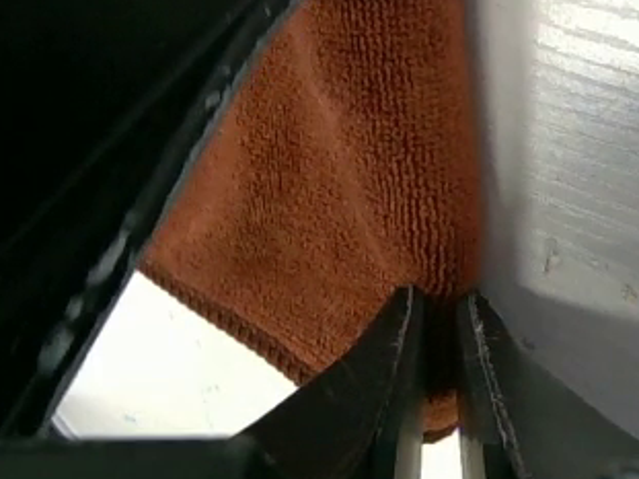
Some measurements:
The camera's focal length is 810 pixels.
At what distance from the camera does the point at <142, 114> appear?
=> ~70mm
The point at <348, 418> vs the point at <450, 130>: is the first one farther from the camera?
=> No
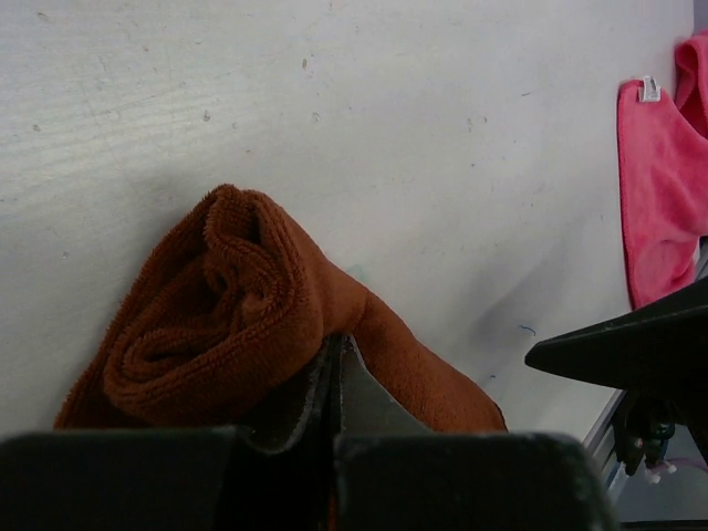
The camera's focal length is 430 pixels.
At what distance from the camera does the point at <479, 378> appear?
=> ~243mm
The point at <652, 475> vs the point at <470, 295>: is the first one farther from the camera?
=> Yes
